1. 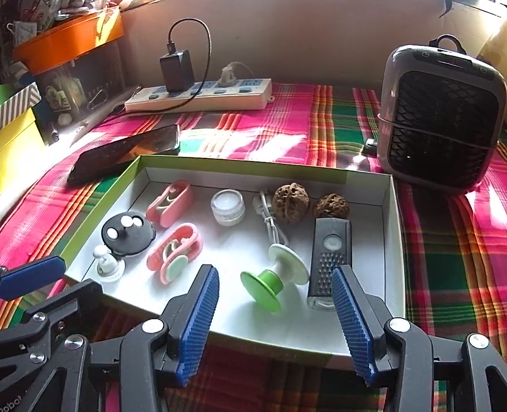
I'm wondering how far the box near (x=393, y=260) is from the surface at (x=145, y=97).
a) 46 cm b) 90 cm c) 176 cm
a) 46 cm
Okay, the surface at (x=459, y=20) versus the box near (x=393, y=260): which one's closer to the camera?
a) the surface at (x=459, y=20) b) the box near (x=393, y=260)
b) the box near (x=393, y=260)
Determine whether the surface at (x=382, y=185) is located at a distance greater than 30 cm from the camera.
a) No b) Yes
a) No
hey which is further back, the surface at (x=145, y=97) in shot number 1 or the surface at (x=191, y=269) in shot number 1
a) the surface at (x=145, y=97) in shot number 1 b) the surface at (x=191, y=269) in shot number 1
a) the surface at (x=145, y=97) in shot number 1
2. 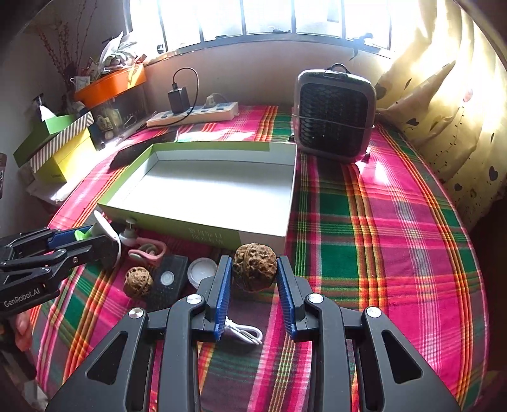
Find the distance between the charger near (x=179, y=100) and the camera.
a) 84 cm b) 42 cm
b) 42 cm
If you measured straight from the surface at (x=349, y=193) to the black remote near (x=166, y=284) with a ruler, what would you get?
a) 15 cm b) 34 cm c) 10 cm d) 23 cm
d) 23 cm
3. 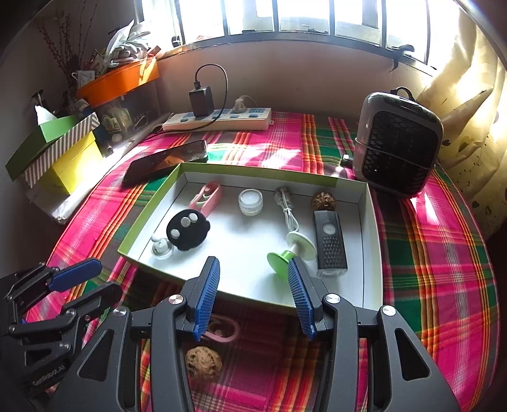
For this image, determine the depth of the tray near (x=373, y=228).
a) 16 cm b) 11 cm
a) 16 cm
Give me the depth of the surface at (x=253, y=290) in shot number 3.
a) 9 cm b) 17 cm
b) 17 cm
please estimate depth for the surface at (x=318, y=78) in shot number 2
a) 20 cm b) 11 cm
a) 20 cm
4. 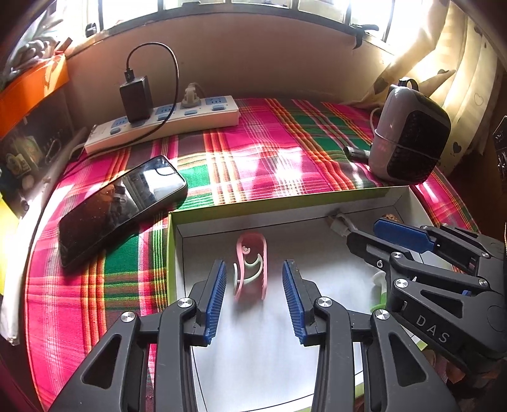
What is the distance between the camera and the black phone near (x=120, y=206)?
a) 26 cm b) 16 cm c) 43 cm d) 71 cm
b) 16 cm
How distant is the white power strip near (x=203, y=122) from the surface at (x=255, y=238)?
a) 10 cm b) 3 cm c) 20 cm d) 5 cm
c) 20 cm
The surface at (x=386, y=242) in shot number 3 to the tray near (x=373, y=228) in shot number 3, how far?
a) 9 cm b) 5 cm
b) 5 cm
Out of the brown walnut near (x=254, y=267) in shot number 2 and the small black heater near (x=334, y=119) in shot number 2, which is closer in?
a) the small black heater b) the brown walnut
b) the brown walnut
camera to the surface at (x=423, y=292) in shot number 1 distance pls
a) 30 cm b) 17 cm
b) 17 cm
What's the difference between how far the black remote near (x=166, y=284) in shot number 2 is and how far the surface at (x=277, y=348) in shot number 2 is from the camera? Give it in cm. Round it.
2 cm
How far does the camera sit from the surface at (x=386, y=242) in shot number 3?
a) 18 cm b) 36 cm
a) 18 cm
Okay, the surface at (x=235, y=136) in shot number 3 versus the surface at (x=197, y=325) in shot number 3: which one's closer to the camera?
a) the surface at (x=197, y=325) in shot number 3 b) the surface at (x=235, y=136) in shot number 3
a) the surface at (x=197, y=325) in shot number 3
